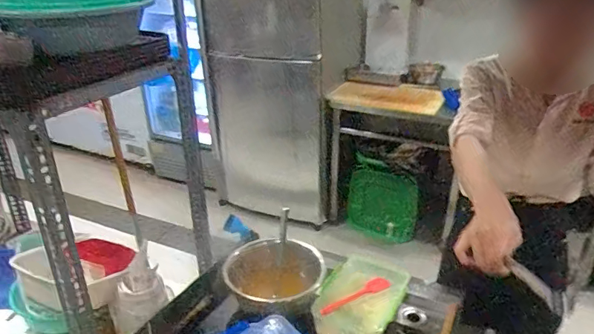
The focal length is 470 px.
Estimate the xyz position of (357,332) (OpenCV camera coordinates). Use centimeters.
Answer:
(13.7, 37.4, 105.9)

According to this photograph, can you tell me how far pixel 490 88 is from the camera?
1065mm

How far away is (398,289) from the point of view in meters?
1.097

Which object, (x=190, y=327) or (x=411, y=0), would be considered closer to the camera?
(x=190, y=327)

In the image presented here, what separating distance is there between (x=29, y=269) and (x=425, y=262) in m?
0.991

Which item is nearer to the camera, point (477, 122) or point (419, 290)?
point (477, 122)

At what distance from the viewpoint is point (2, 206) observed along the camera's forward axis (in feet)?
5.287

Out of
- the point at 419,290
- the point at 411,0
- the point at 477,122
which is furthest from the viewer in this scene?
the point at 411,0

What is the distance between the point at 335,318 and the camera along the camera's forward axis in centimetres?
108.1

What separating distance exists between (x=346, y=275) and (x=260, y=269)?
22.8 cm

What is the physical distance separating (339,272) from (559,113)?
63.5 cm

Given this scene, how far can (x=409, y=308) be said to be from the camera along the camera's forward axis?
3.857 ft

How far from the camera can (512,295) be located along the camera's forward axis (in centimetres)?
114.4

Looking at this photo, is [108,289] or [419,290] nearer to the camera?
[108,289]

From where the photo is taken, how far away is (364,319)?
1.067 metres

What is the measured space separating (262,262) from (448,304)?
485 mm

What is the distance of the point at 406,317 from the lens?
1172 mm

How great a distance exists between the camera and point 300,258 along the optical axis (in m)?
1.233

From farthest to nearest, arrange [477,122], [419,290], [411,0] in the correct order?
[411,0] → [419,290] → [477,122]

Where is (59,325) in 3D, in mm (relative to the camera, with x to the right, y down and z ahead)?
(-583, 388, 1150)

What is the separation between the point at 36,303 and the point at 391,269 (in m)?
0.881

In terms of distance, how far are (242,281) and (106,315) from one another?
336 mm

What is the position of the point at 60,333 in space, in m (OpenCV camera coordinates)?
(-0.583, 0.411, 1.158)
